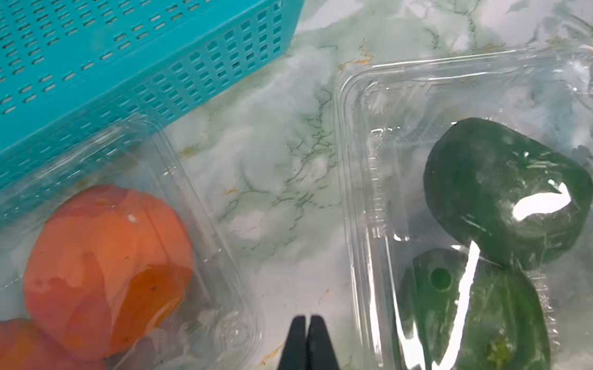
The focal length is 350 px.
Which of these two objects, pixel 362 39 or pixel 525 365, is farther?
pixel 362 39

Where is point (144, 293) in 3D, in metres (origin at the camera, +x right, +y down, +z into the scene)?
(-0.072, 0.047, 0.176)

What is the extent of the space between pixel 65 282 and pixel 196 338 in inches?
3.20

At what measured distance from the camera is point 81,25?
10.70 inches

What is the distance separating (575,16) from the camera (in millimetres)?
259

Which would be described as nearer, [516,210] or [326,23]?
[516,210]

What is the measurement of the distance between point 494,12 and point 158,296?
298mm

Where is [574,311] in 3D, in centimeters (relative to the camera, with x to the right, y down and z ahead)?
(16.1, 6.7, 21.4)

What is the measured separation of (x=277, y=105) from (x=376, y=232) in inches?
4.22

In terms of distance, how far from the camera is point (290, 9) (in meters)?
0.201

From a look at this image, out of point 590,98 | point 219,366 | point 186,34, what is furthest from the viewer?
point 590,98

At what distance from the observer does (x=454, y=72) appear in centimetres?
25.3

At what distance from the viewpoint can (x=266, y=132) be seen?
0.248 meters

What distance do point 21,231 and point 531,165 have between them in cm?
29.9

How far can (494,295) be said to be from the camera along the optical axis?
0.158 m

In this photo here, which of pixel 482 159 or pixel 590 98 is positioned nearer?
pixel 482 159

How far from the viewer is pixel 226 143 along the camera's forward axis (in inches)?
9.73

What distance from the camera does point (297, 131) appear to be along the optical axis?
0.810ft

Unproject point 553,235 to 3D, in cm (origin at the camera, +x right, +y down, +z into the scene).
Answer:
(11.3, 2.0, 15.8)

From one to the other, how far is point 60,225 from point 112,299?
0.136ft

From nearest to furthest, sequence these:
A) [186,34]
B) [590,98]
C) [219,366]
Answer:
[186,34], [219,366], [590,98]

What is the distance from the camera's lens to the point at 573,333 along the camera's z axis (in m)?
0.211

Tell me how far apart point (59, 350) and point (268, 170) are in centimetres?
13.9
